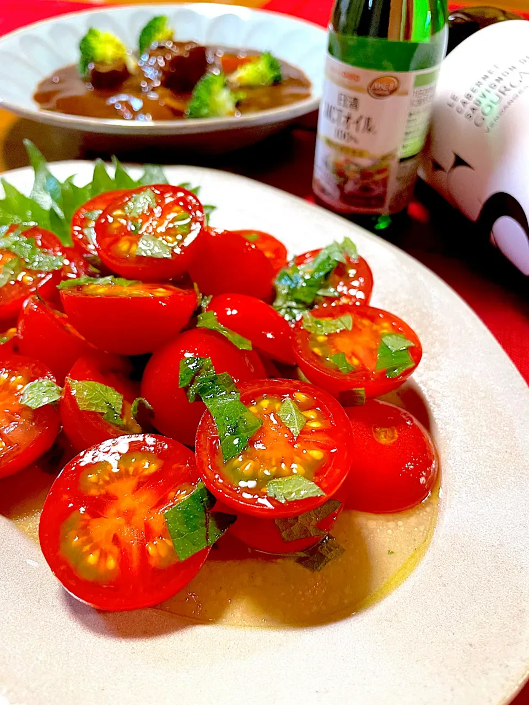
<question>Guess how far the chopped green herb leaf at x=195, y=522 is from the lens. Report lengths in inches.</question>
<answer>approximately 5.2 in</answer>
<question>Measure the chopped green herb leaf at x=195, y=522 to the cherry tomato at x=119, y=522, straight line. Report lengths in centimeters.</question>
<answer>approximately 1.2 cm</answer>
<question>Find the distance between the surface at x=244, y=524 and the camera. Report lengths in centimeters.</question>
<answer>approximately 13.8 cm</answer>
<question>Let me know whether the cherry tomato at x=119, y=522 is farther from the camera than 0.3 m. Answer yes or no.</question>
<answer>no</answer>
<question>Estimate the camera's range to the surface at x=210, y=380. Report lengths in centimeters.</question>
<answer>approximately 14.3 cm</answer>
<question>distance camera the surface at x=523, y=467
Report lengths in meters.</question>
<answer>approximately 0.149 m</answer>
